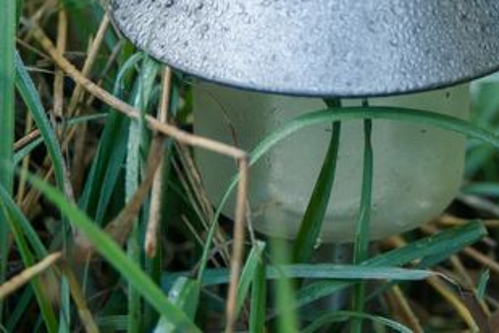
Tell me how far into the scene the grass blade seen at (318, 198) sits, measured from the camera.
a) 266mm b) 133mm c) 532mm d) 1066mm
c)
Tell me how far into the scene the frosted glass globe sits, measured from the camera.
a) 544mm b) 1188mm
a)
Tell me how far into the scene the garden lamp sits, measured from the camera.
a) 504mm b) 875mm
a)
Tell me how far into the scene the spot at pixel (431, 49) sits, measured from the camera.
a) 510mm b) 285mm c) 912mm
a)
